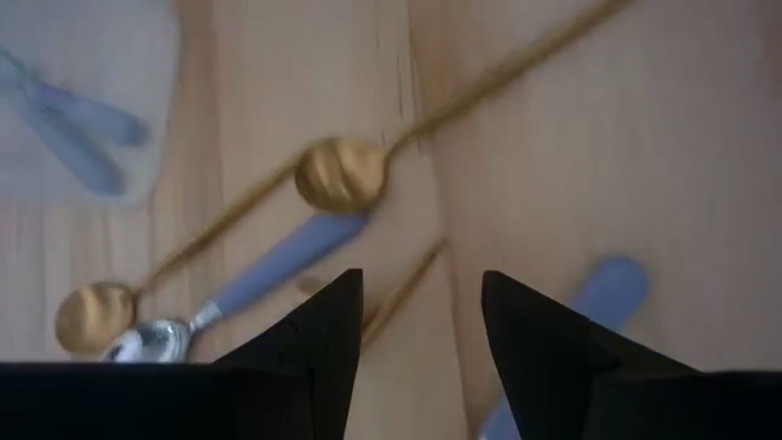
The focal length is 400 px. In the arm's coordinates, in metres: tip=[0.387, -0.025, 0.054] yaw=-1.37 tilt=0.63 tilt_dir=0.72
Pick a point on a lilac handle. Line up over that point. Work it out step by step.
Lilac handle: at (330, 230)
Going straight down, the gripper lands at: (467, 294)
Offset right in the picture ~ -0.060 m
Offset up in the picture ~ 0.028 m
Picture right, in the arm's axes = (cos(yaw), sin(yaw)) = (cos(-1.37), sin(-1.37)) = (0.199, -0.980)
Picture up, in the arm's axes = (-sin(yaw), cos(yaw)) = (0.980, 0.199)
Move = offset right * picture right + offset up * picture up = -0.060 * (0.199, -0.980) + 0.028 * (0.980, 0.199) = (0.015, 0.064) m
New position = tip + move = (0.387, -0.025) + (0.015, 0.064) = (0.402, 0.039) m
Length of the move = sqrt(0.015**2 + 0.064**2) = 0.066 m
Lined up before moving (within 0.02 m)? 0.066 >= 0.02, so no
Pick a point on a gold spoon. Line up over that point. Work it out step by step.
Gold spoon: at (343, 165)
Going straight down, the gripper lands at: (467, 294)
Offset right in the picture ~ -0.047 m
Offset up in the picture ~ 0.054 m
Picture right, in the arm's axes = (cos(yaw), sin(yaw)) = (cos(-1.37), sin(-1.37)) = (0.199, -0.980)
Picture up, in the arm's axes = (-sin(yaw), cos(yaw)) = (0.980, 0.199)
Move = offset right * picture right + offset up * picture up = -0.047 * (0.199, -0.980) + 0.054 * (0.980, 0.199) = (0.044, 0.057) m
New position = tip + move = (0.387, -0.025) + (0.044, 0.057) = (0.431, 0.032) m
Length of the move = sqrt(0.044**2 + 0.057**2) = 0.072 m
Lined up before moving (within 0.02 m)? 0.072 >= 0.02, so no
